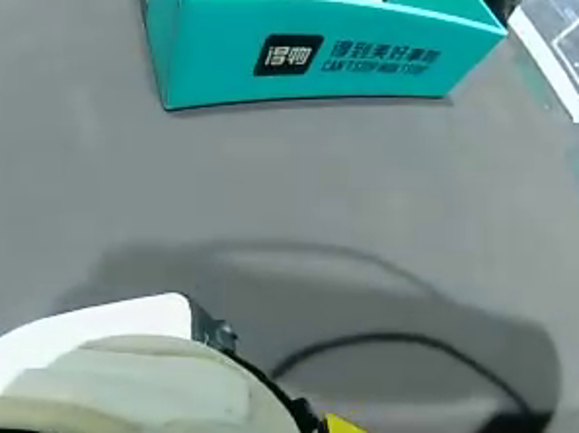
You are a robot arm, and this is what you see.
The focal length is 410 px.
<question>The spot at pixel (535, 71) — depth?</question>
<answer>95.0 inches</answer>
<question>How far away from the viewer does the spot at pixel (381, 207) sit?</question>
<answer>16.3 inches</answer>
<question>Need depth of the spot at pixel (546, 38) from the camera.</question>
<answer>110.2 inches</answer>
<question>When you look at this photo, can you tell me which of the two, the spot at pixel (363, 379) or the spot at pixel (490, 361), is positioned farther away from the camera that took it?</question>
<answer>The spot at pixel (490, 361)</answer>
<question>Estimate how far from the lens the spot at pixel (205, 119) is.</question>
<answer>15.4 inches</answer>
<question>Where along the depth axis is the spot at pixel (488, 387), counting from the camera?</question>
<answer>14.7 inches</answer>
